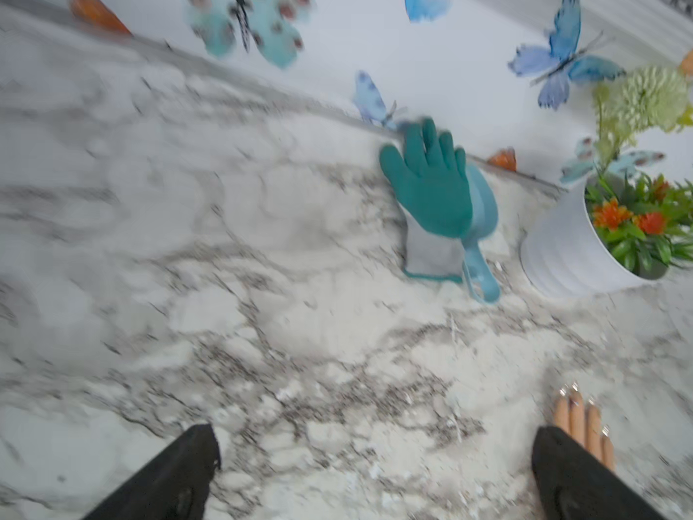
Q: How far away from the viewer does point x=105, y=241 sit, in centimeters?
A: 29.0 cm.
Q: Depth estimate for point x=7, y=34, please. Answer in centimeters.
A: 32.4 cm.
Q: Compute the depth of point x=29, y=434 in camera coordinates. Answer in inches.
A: 9.4 in.
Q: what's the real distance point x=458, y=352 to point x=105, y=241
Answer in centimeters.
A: 34.5 cm.
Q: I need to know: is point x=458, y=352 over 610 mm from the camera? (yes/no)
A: No.
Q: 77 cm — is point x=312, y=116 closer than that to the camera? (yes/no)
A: Yes.
